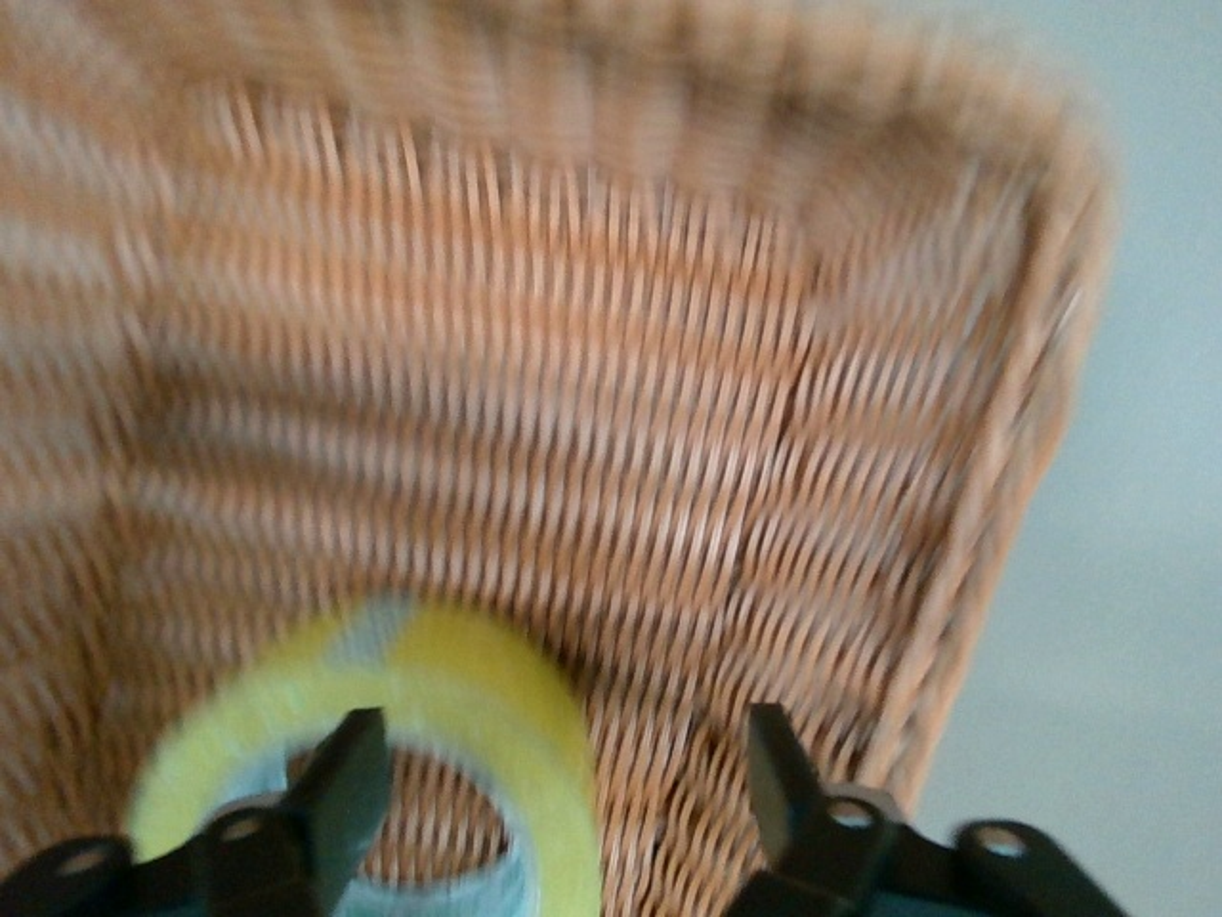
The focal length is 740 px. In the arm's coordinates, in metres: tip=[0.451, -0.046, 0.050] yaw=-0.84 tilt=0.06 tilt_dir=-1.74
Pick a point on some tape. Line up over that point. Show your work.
Tape: at (487, 696)
Where the gripper would land: (568, 648)
Offset right in the image: about -0.017 m
Offset up in the image: about 0.008 m (measured parallel to the ground, though from here the point appears below the landing spot)
Image right, in the arm's axes = (cos(yaw), sin(yaw)) = (cos(-0.84), sin(-0.84)) = (0.667, -0.745)
Image up, in the arm's axes = (-sin(yaw), cos(yaw)) = (0.745, 0.667)
Move = offset right * image right + offset up * image up = -0.017 * (0.667, -0.745) + 0.008 * (0.745, 0.667) = (-0.005, 0.018) m
New position = tip + move = (0.451, -0.046) + (-0.005, 0.018) = (0.446, -0.028) m
Length of the move = sqrt((-0.005)^2 + 0.018^2) = 0.019 m
Lined up already (within 0.02 m)? 0.019 < 0.02, so yes
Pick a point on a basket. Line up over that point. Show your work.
Basket: at (667, 384)
Where the gripper would land: (568, 648)
Offset right in the image: about 0.028 m
Offset up in the image: about 0.073 m
Image right, in the arm's axes = (cos(yaw), sin(yaw)) = (cos(-0.84), sin(-0.84)) = (0.667, -0.745)
Image up, in the arm's axes = (-sin(yaw), cos(yaw)) = (0.745, 0.667)
Move = offset right * image right + offset up * image up = 0.028 * (0.667, -0.745) + 0.073 * (0.745, 0.667) = (0.073, 0.028) m
New position = tip + move = (0.451, -0.046) + (0.073, 0.028) = (0.524, -0.018) m
Length of the move = sqrt(0.073^2 + 0.028^2) = 0.078 m
Lined up already (within 0.02 m)? 0.078 >= 0.02, so no
